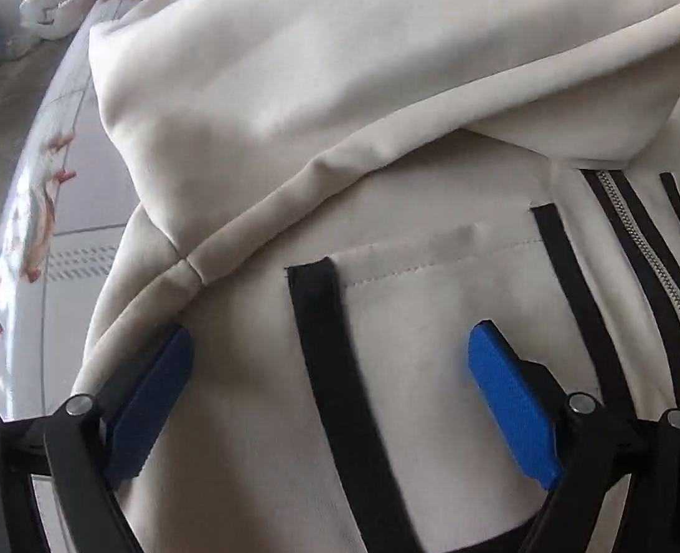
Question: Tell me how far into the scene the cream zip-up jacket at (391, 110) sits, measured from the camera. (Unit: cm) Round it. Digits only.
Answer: 13

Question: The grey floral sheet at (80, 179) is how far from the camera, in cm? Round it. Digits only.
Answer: 14

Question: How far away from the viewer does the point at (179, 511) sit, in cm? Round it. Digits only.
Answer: 9

